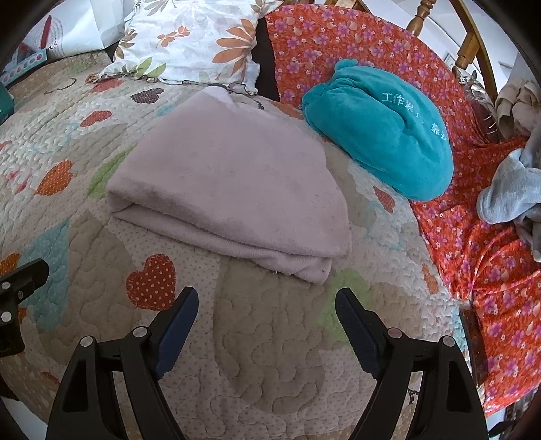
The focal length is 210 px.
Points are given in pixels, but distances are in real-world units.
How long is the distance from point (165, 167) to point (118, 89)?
378mm

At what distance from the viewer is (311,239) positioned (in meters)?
0.164

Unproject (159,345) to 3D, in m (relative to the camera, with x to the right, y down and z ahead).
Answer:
(-0.040, 0.042, 0.061)

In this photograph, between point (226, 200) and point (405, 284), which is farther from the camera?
point (405, 284)

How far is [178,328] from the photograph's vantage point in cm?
7.8

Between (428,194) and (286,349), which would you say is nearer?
(286,349)

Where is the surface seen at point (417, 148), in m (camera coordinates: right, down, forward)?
(0.288, -0.161, 0.297)

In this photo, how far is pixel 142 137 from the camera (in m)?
0.216

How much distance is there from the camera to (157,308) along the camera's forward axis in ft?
0.392

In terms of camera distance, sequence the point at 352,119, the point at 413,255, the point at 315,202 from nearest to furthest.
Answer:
the point at 315,202 → the point at 413,255 → the point at 352,119

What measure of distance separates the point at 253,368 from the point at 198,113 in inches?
9.85

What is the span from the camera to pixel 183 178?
0.144 meters

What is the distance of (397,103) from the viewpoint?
277mm

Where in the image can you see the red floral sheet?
(490, 244)

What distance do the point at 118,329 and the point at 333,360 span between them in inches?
6.36

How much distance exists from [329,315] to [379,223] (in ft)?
0.624

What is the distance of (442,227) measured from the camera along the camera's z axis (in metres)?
0.341

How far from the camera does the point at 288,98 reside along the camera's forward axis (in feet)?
1.563
